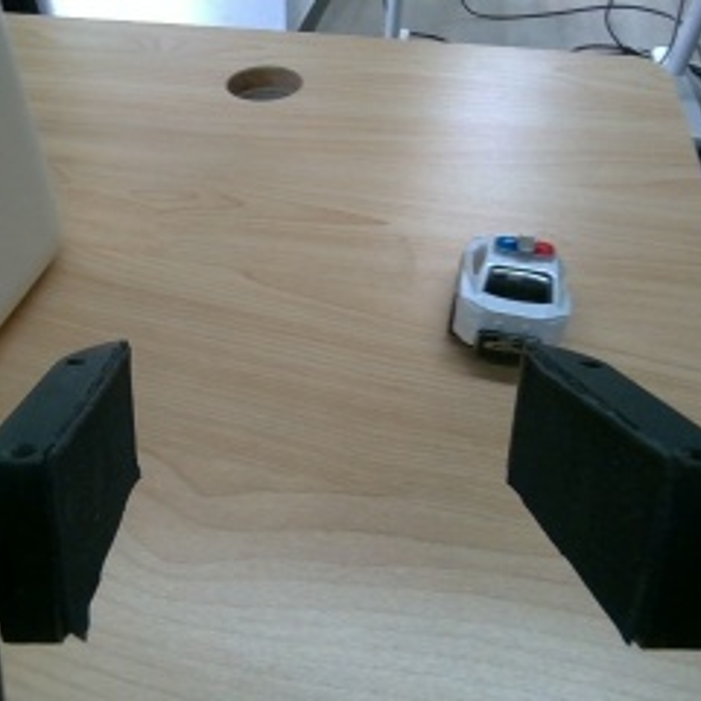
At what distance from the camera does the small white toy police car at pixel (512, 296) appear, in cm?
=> Somewhere near 23cm.
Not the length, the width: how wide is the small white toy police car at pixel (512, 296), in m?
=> Approximately 0.04m.
